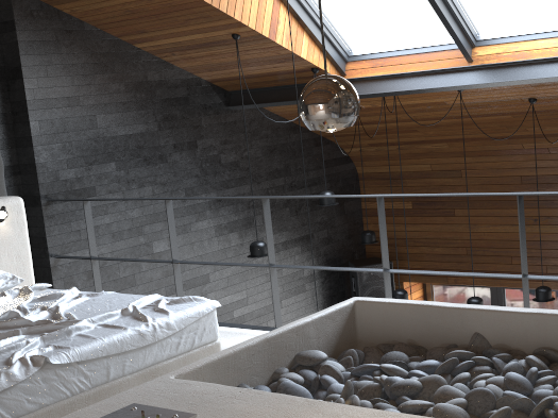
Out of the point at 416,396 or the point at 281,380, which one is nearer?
the point at 416,396

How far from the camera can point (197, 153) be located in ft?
30.3

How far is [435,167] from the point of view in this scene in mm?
10710

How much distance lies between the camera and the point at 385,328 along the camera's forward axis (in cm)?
441

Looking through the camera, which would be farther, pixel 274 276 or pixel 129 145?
pixel 129 145

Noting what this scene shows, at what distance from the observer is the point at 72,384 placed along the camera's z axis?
390 centimetres

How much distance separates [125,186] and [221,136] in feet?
4.53

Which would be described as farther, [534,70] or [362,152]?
[362,152]

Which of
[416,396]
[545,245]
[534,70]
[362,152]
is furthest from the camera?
[362,152]

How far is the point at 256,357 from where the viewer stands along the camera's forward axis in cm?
392

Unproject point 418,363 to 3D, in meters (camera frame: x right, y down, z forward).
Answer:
(0.60, 0.66, 4.00)

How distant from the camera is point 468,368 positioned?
3769 millimetres

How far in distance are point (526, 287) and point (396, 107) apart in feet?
14.1

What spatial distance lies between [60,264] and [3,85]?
1525 mm

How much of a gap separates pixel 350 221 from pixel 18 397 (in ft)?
25.7

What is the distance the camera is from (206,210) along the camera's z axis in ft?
30.6

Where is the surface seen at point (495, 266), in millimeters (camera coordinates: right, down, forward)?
(2428, 643, 10461)

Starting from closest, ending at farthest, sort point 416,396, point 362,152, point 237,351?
point 416,396 < point 237,351 < point 362,152

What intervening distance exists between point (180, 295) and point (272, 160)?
3.32m

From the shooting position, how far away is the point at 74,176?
26.5 feet

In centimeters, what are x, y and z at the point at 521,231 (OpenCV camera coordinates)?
(137, 13, 527)

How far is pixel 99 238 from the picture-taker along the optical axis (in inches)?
326

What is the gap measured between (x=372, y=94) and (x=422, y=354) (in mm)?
4574
